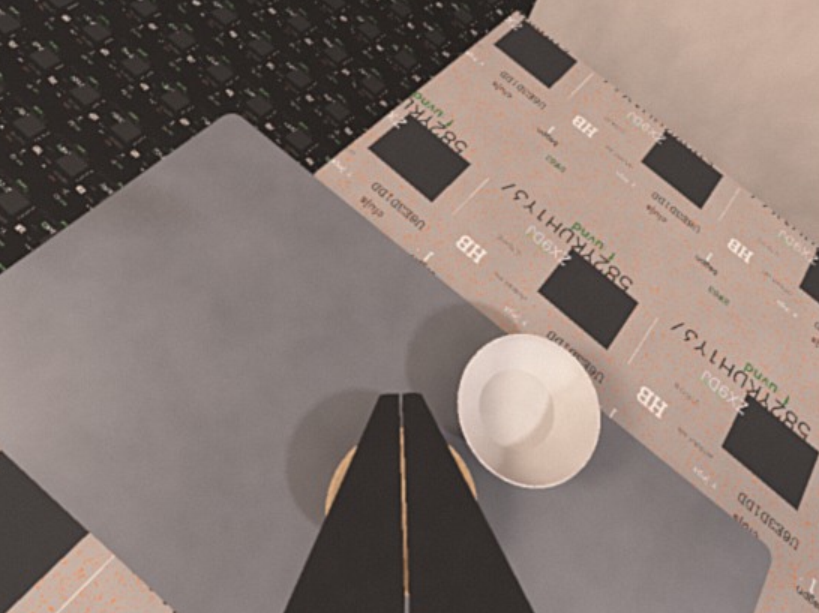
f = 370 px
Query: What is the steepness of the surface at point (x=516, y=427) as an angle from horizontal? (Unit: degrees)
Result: 0
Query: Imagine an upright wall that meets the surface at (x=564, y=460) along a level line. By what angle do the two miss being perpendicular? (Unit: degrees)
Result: 46
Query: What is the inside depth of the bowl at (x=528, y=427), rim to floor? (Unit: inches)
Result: 0.8
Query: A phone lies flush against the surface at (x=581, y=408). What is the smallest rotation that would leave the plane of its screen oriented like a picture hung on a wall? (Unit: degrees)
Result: 45
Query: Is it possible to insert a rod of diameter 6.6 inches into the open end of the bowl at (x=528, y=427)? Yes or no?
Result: no
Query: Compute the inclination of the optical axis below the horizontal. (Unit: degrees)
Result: 69
